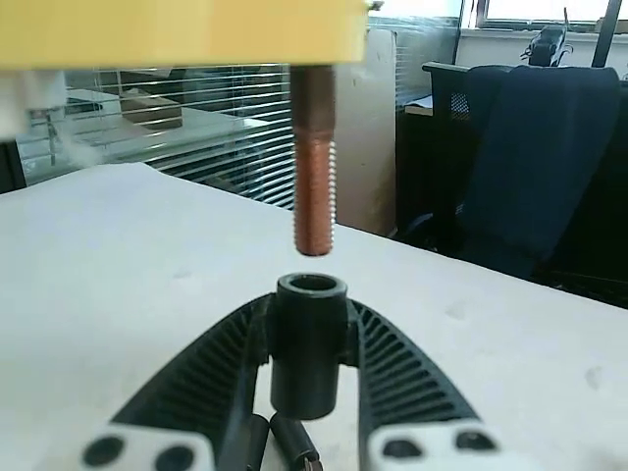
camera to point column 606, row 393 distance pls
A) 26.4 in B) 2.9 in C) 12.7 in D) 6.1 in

C

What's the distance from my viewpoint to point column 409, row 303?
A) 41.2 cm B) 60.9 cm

A

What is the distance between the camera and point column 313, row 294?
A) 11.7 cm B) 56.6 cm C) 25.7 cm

A

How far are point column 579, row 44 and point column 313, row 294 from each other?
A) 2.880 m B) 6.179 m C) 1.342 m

A

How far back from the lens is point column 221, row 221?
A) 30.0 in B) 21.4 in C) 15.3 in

B

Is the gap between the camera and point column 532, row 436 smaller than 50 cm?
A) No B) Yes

B

